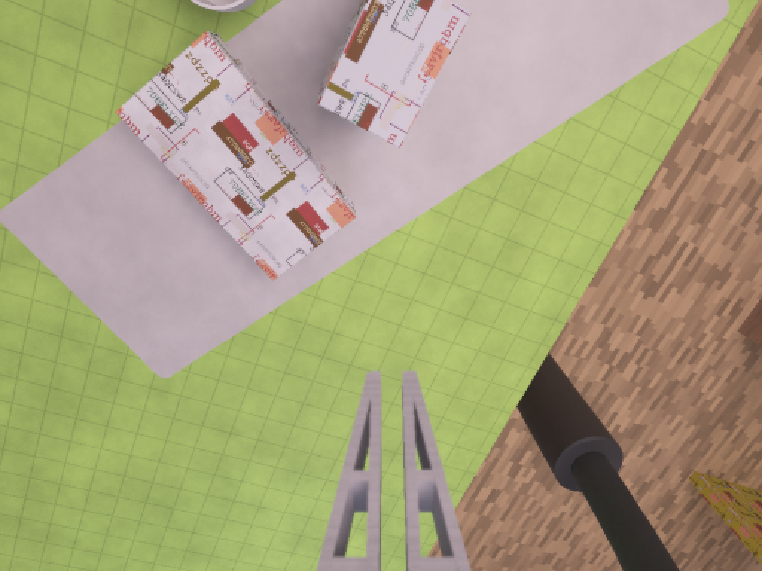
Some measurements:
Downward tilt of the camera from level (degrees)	66
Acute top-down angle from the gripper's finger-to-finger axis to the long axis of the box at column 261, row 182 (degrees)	54
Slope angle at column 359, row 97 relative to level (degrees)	0
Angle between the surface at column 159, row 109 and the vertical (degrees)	90
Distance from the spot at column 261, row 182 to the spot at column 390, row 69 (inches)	7
